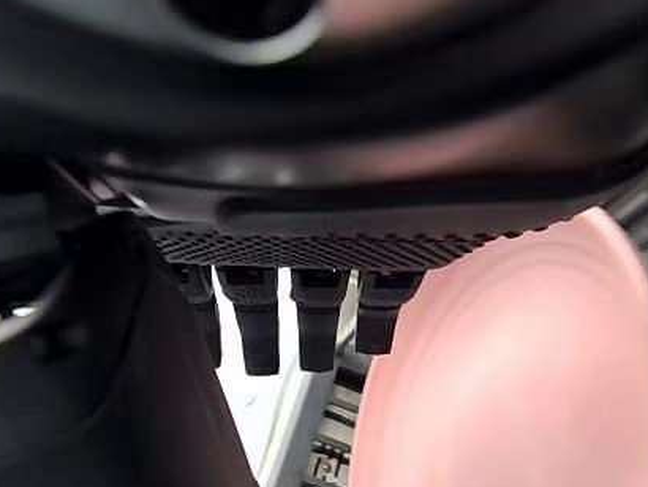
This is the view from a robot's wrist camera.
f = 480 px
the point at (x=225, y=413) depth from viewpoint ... 7 centimetres
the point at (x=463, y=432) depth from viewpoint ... 22 centimetres
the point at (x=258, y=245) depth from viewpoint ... 8 centimetres
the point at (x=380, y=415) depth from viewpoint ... 26 centimetres
